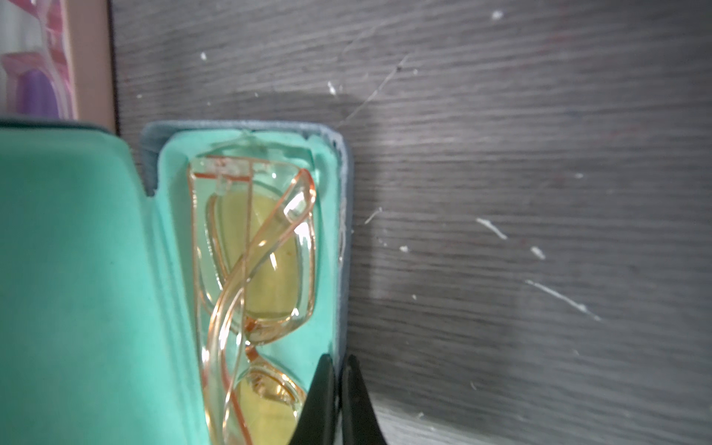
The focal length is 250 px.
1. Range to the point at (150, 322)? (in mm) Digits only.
89
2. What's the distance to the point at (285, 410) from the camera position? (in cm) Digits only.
9.6
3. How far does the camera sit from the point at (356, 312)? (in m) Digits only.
0.090
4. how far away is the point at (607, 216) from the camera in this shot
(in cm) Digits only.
6.0
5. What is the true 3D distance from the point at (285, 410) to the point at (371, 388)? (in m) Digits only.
0.034
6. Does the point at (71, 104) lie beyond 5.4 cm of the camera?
Yes.
